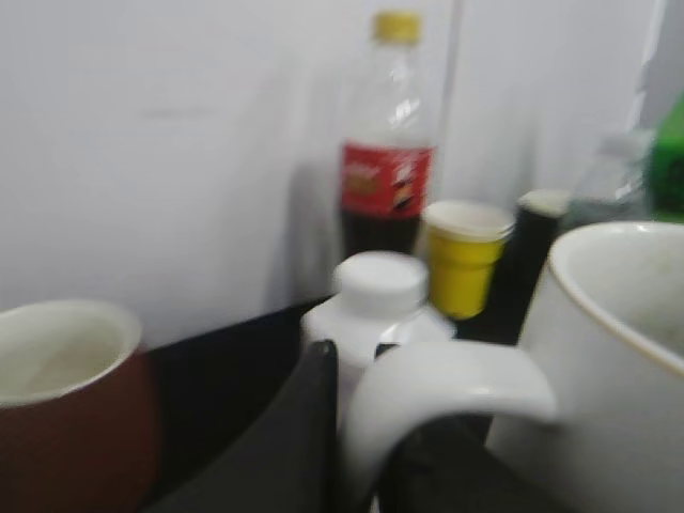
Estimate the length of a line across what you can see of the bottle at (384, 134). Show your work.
Actual size ≈ 5.7 cm
Edge pixels: (346, 133), (430, 137)
Size in pixels = √((430 - 346)² + (137 - 133)²) = 84 px
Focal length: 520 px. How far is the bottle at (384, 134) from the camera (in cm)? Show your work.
Depth = focal length · actual size / size in pixels = 520 · 5.7 / 84 = 35.3 cm
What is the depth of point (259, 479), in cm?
6.7
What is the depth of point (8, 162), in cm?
27.8
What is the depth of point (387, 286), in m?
0.228
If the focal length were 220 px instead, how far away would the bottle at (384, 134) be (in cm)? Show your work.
Depth = focal length · actual size / size in pixels = 220 · 5.7 / 84 = 14.9 cm
